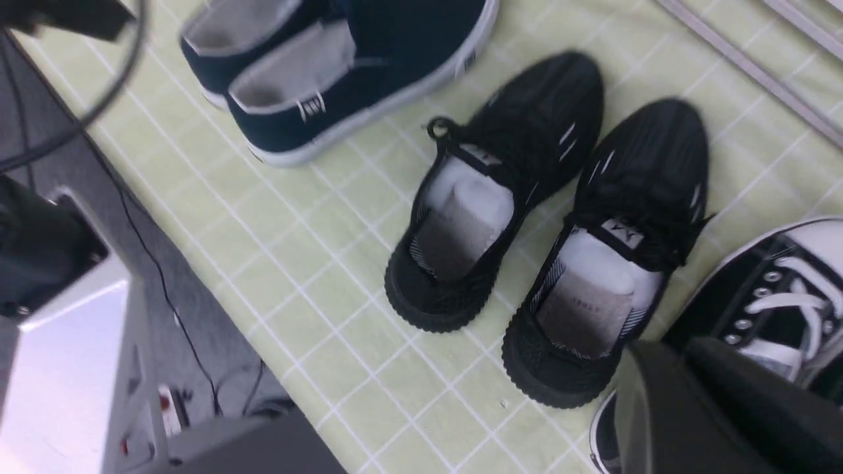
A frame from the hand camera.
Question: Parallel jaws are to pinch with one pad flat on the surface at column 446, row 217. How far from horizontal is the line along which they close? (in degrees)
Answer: 82 degrees

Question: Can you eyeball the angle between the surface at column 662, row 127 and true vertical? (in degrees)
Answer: 68 degrees

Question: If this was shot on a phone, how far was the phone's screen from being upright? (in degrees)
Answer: 71 degrees

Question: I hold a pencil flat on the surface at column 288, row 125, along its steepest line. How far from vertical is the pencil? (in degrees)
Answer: 9 degrees

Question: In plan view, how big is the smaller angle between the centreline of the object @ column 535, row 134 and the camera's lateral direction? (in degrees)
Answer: 54 degrees

